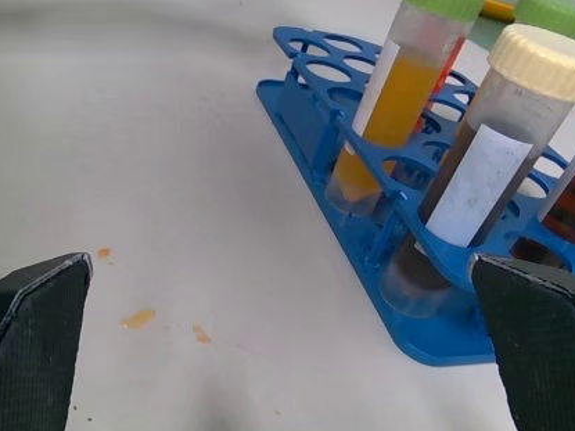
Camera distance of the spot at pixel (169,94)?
0.352 meters

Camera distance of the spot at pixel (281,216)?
0.278 meters

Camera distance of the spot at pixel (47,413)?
0.074 meters

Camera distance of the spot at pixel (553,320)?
0.079 meters

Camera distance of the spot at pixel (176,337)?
0.195 meters

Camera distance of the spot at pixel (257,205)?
0.280 meters

